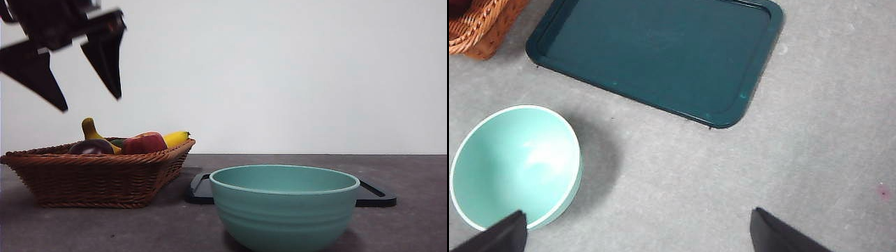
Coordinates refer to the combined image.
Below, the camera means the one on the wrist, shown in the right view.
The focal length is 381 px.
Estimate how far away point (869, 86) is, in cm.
37.4
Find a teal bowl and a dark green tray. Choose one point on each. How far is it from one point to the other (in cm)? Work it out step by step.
Teal bowl: at (518, 165), depth ~ 39.9 cm
Dark green tray: at (657, 38), depth ~ 43.6 cm
Difference across the image ~ 20.5 cm
Depth difference = 43.6 - 39.9 = 3.7 cm
Total distance = sqrt(difference across the image**2 + depth difference**2) = sqrt(20.5**2 + 3.7**2) = 20.8 cm
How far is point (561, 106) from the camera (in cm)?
42.6
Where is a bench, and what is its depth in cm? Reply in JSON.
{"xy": [700, 224], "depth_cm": 34.7}
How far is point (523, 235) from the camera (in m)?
0.120
